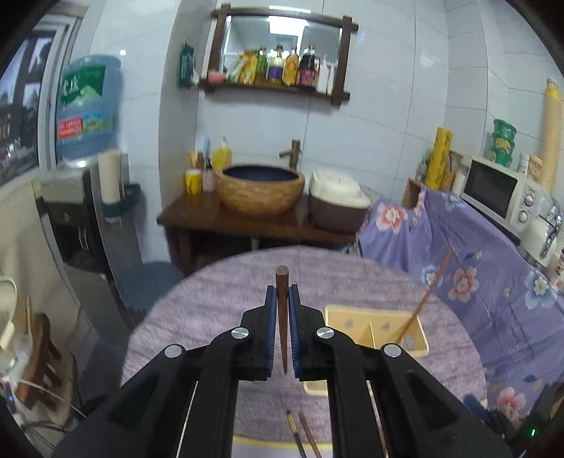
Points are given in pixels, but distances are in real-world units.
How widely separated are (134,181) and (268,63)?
82.2 centimetres

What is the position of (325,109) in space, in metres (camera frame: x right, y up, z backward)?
(0.227, 0.668, -0.980)

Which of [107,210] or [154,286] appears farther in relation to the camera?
[154,286]

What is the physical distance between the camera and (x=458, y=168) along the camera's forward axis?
2.754ft

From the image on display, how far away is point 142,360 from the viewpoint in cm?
27.5

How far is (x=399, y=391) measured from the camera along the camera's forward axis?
4.3cm

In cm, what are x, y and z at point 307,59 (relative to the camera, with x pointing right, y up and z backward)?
(11.7, 83.2, -76.0)

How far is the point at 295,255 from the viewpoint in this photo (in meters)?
0.630

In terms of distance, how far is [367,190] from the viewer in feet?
3.483

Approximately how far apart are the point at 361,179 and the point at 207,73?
3.392ft

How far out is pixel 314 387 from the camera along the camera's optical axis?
27.5cm

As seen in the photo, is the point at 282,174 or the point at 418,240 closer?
the point at 418,240

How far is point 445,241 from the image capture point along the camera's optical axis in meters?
0.814

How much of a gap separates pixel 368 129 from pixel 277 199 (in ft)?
2.351

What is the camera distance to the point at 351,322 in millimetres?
271

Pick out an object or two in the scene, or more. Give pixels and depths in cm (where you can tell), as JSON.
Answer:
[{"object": "table", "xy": [212, 310], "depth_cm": 41.3}, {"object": "tapered brown chopstick", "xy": [281, 310]}]

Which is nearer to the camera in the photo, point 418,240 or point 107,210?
point 107,210

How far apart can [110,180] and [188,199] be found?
0.426 metres
